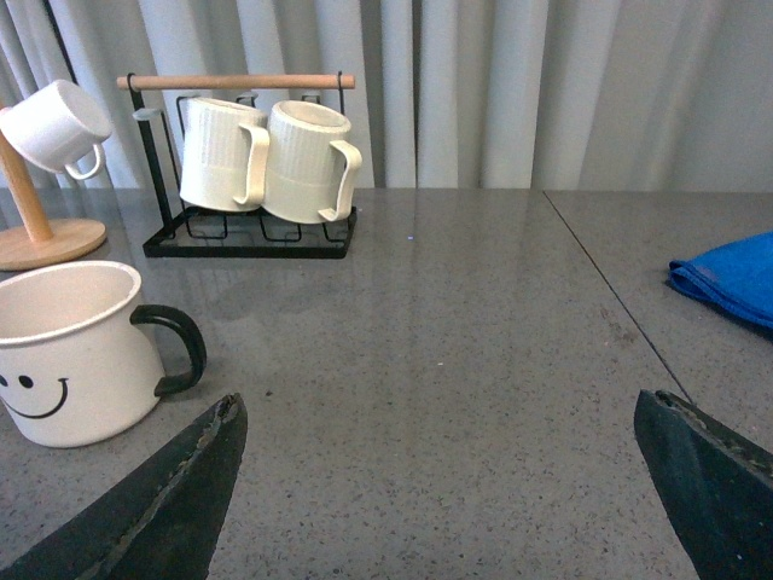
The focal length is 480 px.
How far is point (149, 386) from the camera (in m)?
0.302
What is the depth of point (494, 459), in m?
0.280
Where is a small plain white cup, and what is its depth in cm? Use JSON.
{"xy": [226, 138], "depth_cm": 44.3}
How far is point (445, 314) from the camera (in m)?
0.415
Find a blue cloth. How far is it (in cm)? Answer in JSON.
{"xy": [731, 277], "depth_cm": 41.8}
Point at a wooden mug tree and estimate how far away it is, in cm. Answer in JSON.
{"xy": [41, 242], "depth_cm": 53.6}
